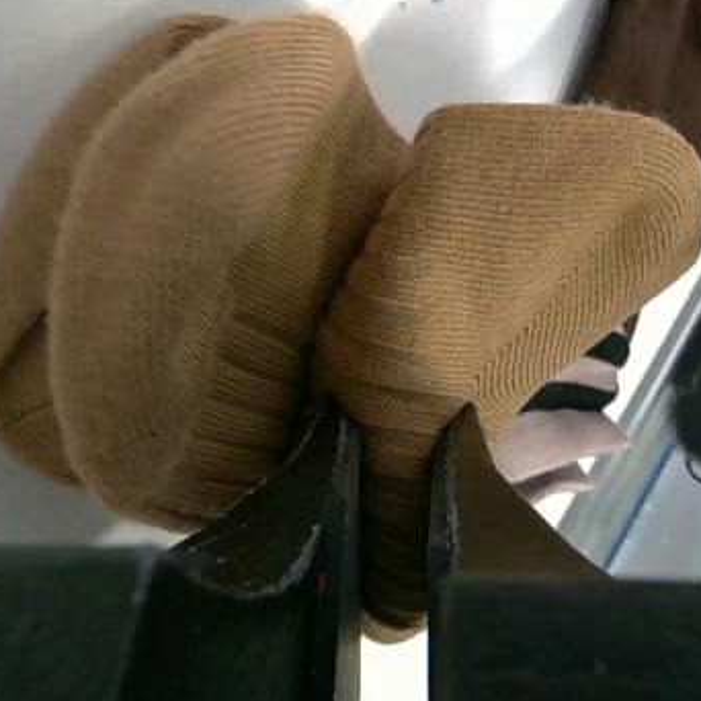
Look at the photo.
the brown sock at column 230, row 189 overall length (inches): 2.8
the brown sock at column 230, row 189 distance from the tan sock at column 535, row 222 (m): 0.044
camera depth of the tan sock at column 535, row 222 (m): 0.118
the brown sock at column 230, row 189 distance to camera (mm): 102
